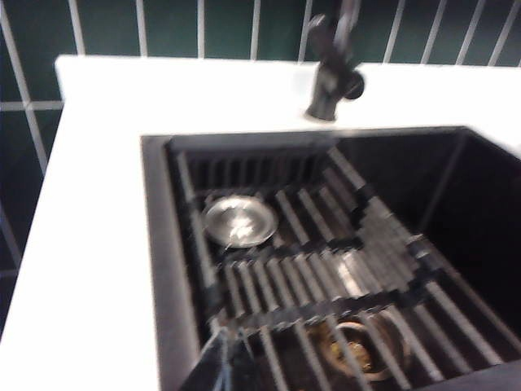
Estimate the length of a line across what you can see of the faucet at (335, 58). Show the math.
True size ≈ 12.8 cm
Edges: (334, 119), (337, 22)
Size in the image = √((337 - 334)² + (119 - 22)²) = 97 px
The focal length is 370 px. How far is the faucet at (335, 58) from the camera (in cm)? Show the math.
Depth = focal length · true size / size in the image = 370 · 12.8 / 97 = 48.8 cm
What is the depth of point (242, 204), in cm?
43.8
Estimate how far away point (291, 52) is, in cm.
56.0
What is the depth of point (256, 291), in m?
0.36
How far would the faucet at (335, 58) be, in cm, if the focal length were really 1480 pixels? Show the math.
Depth = focal length · true size / size in the image = 1480 · 12.8 / 97 = 195.3 cm
